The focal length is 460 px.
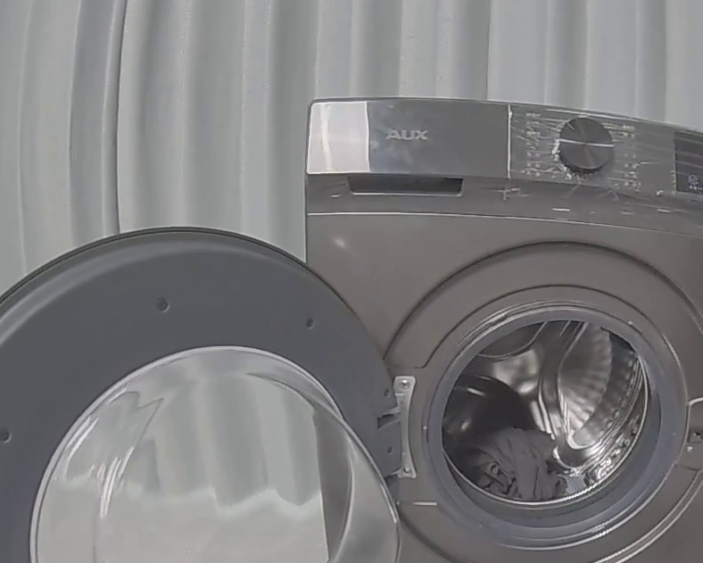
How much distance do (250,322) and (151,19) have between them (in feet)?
3.60

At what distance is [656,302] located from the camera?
47.0 centimetres

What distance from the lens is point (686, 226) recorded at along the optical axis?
44.6 cm

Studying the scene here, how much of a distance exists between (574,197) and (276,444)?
39.2 centimetres

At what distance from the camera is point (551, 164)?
46.9cm

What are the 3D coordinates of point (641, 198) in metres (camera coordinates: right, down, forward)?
(0.309, -0.106, 0.452)

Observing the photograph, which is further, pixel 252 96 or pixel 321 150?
pixel 252 96

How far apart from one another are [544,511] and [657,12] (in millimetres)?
1086

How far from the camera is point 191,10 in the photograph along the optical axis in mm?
1078

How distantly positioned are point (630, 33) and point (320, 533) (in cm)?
110.4

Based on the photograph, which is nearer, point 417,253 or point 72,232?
point 417,253

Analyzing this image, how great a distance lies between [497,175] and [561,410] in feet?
1.65

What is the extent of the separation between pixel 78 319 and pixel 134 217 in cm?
96.3

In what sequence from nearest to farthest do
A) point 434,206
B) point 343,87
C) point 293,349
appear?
point 293,349 → point 434,206 → point 343,87

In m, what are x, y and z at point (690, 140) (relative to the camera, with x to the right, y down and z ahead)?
(0.370, -0.183, 0.443)

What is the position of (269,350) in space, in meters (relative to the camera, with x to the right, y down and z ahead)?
(-0.068, 0.054, 0.382)

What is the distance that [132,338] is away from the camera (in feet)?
1.00

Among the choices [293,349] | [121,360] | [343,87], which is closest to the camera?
[121,360]

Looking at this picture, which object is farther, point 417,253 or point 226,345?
point 417,253

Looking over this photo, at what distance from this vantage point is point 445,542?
0.54 m

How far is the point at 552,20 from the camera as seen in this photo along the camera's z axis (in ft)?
2.94

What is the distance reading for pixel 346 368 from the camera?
0.44 meters

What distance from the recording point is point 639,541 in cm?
48.8
